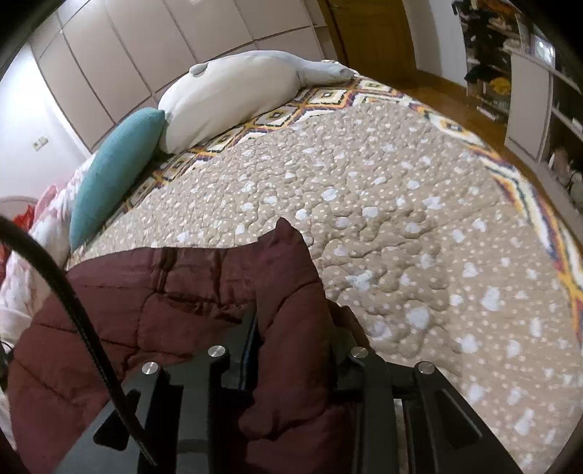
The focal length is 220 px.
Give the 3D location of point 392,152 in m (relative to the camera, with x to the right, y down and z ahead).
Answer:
(0.117, -0.112, 0.216)

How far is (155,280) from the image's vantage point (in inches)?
6.62

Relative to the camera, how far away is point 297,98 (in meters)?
0.432

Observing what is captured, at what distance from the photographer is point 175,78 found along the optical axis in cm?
111.2

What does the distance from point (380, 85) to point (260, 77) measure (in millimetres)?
268

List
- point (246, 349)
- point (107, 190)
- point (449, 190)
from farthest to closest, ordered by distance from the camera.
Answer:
point (107, 190), point (449, 190), point (246, 349)

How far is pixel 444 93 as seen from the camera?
1.316 meters

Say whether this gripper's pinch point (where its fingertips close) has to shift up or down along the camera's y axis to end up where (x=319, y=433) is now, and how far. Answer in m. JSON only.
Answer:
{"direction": "down", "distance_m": 0.026}

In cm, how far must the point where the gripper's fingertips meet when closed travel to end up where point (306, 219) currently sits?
9.6

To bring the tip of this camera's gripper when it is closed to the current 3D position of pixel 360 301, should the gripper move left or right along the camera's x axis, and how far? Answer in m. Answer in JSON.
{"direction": "right", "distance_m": 0.046}

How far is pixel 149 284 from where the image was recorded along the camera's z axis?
0.167m

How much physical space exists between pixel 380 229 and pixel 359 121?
213 mm

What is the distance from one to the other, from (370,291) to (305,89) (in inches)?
20.67

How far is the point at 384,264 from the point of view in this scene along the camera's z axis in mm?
149

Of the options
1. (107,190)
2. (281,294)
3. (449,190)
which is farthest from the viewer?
(107,190)

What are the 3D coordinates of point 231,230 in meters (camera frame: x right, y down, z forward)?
(-0.058, -0.021, 0.223)

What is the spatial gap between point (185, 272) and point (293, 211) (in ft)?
0.370

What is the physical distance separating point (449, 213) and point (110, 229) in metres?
0.592

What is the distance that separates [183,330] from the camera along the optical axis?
0.137 meters

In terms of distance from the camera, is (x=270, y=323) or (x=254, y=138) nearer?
(x=270, y=323)

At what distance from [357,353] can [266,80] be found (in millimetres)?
506

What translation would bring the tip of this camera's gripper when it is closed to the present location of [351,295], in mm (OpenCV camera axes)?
(41, -7, 15)

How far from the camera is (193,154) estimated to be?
1.448 ft

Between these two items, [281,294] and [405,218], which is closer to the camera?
[281,294]

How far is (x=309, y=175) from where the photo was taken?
237mm

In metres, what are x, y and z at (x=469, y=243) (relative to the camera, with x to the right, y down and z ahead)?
(0.138, -0.006, 0.129)

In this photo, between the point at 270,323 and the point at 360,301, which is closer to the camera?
the point at 270,323
